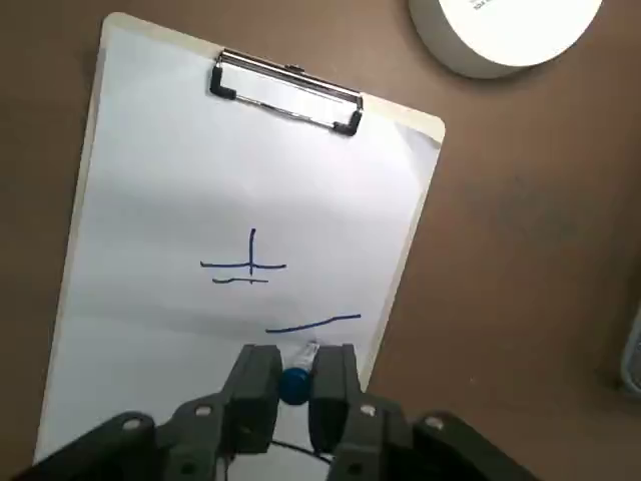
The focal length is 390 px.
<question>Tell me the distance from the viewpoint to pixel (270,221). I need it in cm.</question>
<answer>26.0</answer>
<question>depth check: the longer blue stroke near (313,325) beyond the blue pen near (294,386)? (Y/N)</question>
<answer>Y</answer>
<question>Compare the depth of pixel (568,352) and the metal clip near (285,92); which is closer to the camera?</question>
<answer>metal clip near (285,92)</answer>
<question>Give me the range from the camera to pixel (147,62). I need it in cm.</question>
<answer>22.6</answer>
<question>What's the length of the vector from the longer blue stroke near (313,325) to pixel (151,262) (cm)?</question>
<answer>11.9</answer>
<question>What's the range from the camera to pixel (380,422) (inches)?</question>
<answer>3.8</answer>
